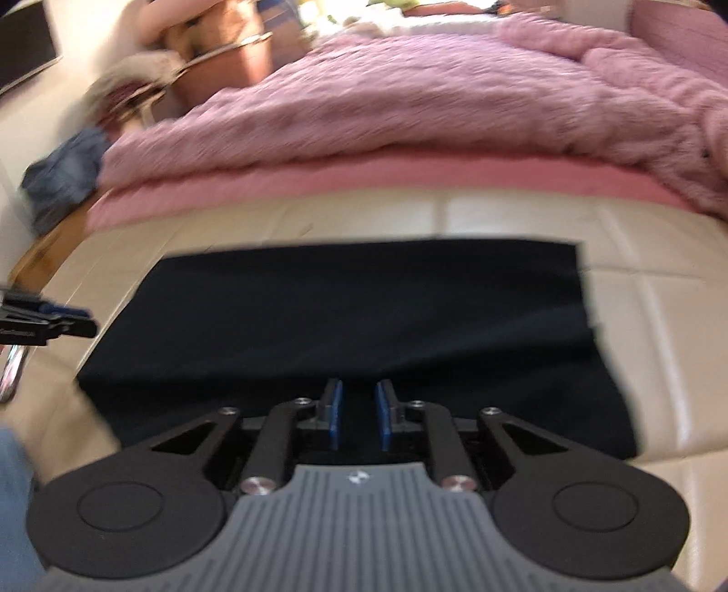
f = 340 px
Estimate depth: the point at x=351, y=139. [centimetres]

44.6

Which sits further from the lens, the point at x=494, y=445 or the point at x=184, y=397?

point at x=184, y=397

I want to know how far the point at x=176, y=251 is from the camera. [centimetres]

43.0

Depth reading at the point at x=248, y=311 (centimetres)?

29.1

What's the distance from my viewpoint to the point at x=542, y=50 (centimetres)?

97.3

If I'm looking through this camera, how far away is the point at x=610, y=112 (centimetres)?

32.0

